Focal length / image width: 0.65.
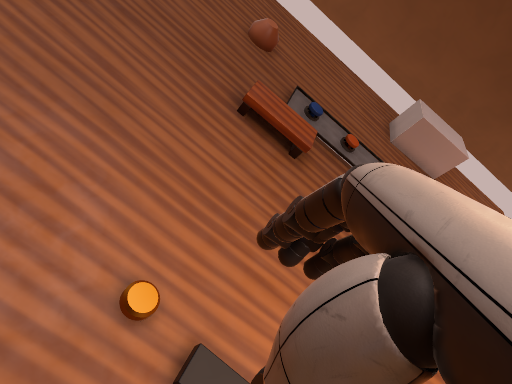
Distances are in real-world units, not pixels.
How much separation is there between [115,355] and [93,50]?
493mm

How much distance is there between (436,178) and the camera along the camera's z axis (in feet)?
3.978

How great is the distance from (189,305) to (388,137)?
95.8 centimetres

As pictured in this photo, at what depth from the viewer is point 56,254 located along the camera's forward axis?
15.10 inches

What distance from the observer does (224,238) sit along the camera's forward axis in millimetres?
531

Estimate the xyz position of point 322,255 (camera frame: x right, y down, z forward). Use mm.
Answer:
(53, 51, 270)

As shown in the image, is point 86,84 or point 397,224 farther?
point 86,84

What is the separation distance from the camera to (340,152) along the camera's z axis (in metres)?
0.859

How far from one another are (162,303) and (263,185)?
305 millimetres

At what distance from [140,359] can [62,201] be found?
8.34 inches

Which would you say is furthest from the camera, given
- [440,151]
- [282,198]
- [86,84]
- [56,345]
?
[440,151]

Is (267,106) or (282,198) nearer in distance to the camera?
(282,198)

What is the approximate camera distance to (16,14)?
0.530 meters

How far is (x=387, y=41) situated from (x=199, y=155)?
170.43 inches

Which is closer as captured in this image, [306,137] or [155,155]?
[155,155]

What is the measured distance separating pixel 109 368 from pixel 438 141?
1108mm

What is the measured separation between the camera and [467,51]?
155.47 inches

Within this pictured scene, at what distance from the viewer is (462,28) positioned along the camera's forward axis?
3.830m

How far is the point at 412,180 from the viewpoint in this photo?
0.126 m

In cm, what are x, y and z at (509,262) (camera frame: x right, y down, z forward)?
(5.8, 1.6, 7.7)

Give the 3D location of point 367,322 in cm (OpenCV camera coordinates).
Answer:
(3.1, 3.6, 9.4)

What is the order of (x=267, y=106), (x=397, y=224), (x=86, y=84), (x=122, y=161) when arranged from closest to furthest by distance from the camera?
(x=397, y=224), (x=122, y=161), (x=86, y=84), (x=267, y=106)

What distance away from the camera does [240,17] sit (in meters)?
0.990
